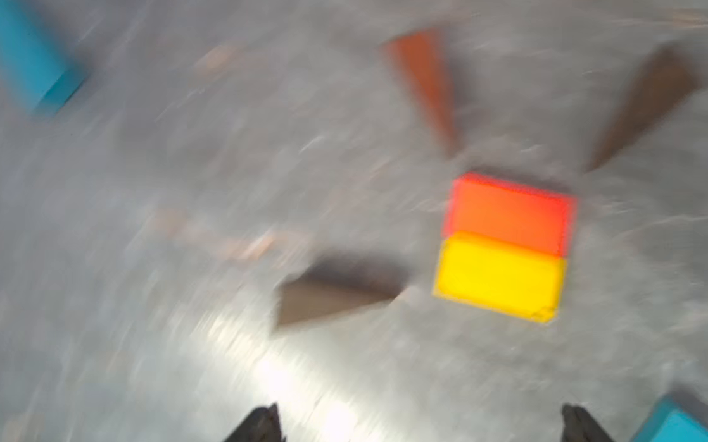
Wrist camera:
How far off is the point at (289, 13) from the point at (368, 148)? In inches, please. Just the number. 3.7
Distance, the point at (524, 31) to the point at (707, 418)? In inches, please. Just the number. 8.2
If you measured straight from the point at (257, 57) to the point at (346, 283) with a ruler, what would you get? In inches, please. Just the number. 5.5
Okay, the point at (257, 57) versus the point at (606, 19): which one's closer to the camera? point at (606, 19)
closer one? the point at (289, 13) / the point at (524, 31) point at (524, 31)
distance camera the point at (707, 418)
In inches, please. Just the number. 7.7
Distance of the point at (346, 283) from the lens? In inches, please. Just the number. 9.8
the depth at the point at (368, 148)? In inches, please. Just the number. 9.7
